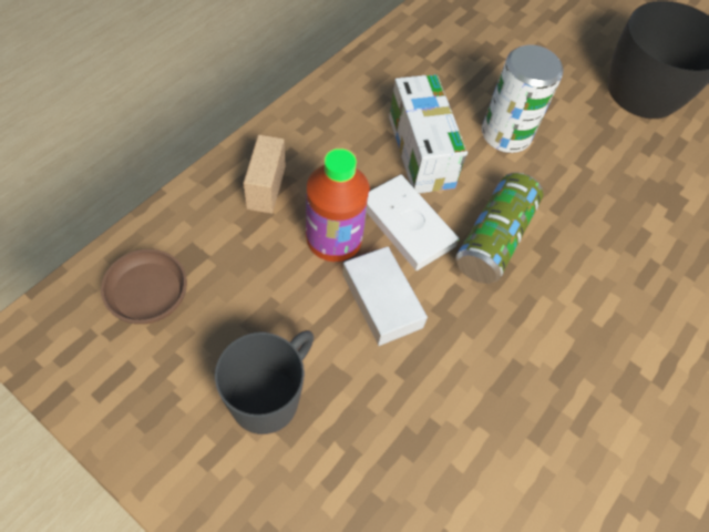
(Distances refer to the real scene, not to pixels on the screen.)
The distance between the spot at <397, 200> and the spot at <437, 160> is 6.5 cm.
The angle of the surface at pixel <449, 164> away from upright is 0°.
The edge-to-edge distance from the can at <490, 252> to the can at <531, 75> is 6.2 cm.
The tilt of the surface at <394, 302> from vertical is 90°.
